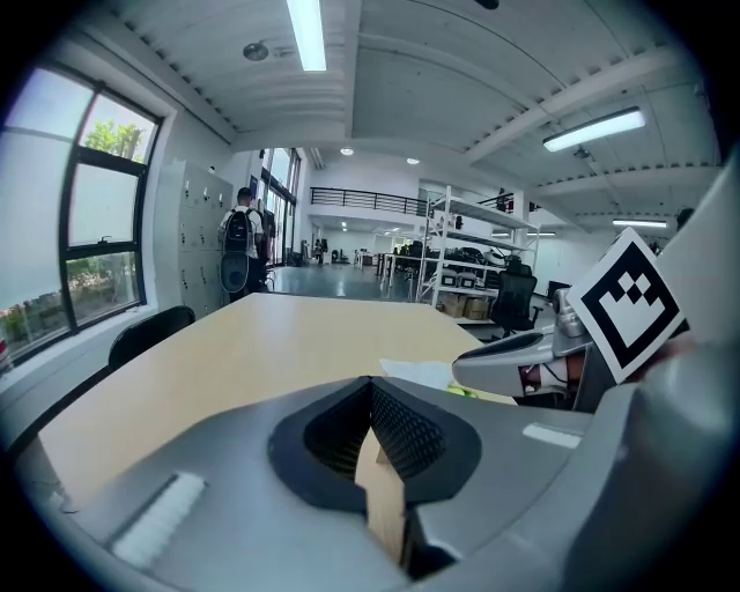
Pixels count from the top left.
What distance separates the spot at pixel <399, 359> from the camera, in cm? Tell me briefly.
The spot at pixel <399, 359> is at a depth of 42.1cm.
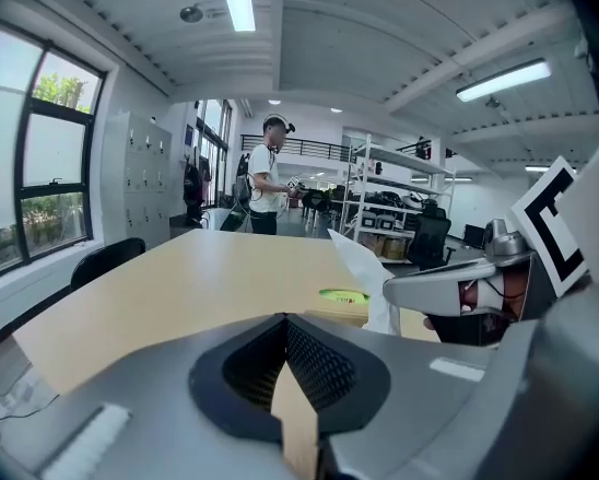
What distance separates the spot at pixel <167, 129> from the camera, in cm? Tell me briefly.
The spot at pixel <167, 129> is at a depth of 195.2cm.
